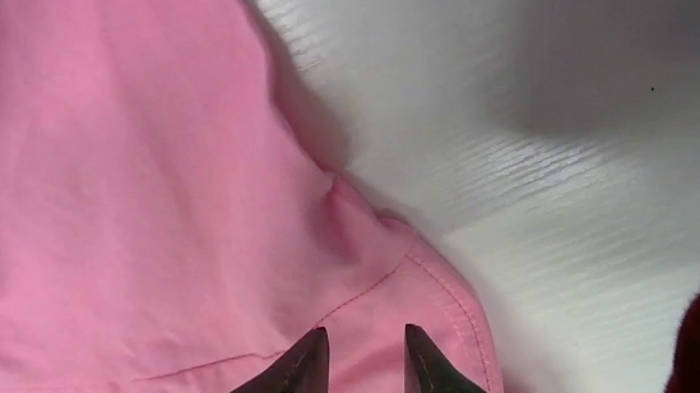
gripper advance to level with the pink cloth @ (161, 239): 3.2 cm
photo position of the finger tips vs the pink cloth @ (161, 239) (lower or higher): Lower
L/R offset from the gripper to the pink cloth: Left by 6.7 cm
